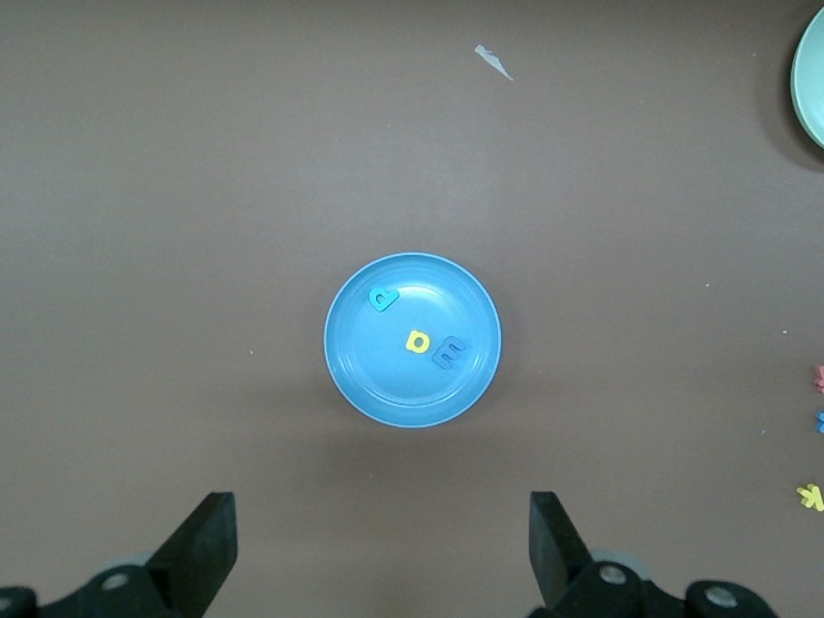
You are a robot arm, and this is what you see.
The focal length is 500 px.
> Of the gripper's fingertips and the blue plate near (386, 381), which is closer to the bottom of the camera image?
the gripper's fingertips
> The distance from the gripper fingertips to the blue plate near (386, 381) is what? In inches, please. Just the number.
16
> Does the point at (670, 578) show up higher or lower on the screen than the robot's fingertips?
lower
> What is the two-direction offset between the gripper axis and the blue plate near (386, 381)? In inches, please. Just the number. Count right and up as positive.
-1, -2
